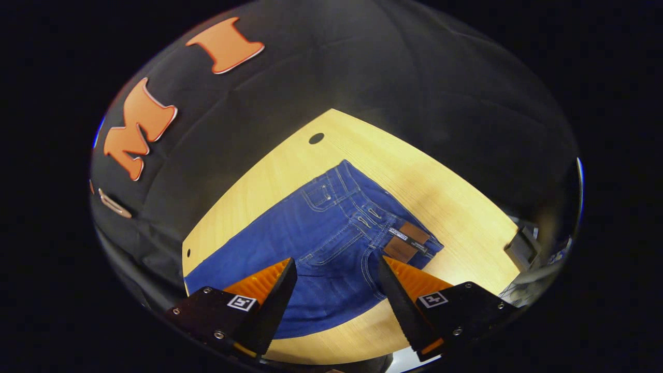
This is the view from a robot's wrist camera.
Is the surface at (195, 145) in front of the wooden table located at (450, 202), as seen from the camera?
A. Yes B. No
B
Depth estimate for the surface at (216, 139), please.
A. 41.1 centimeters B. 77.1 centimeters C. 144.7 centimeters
A
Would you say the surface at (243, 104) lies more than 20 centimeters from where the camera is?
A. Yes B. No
A
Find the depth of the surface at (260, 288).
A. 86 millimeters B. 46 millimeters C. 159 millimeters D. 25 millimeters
A
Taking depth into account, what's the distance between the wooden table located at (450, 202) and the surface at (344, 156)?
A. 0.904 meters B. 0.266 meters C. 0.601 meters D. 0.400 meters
B
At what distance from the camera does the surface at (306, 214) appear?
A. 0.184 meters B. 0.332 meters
B
